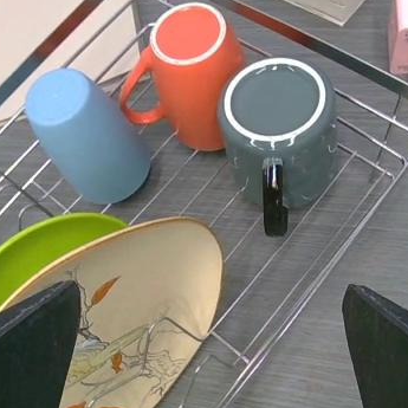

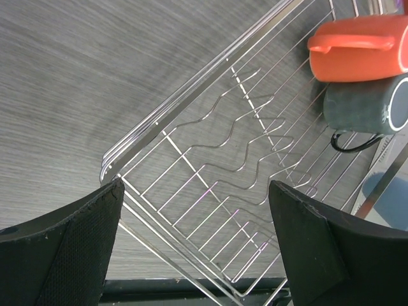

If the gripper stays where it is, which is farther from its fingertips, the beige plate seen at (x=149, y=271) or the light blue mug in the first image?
The light blue mug.
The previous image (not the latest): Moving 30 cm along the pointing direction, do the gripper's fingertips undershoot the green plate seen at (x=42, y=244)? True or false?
False.
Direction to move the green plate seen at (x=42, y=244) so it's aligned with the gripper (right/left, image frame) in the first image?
Right.
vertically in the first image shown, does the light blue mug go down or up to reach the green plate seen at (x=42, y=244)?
Down.
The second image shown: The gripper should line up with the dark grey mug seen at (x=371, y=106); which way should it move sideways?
Right.
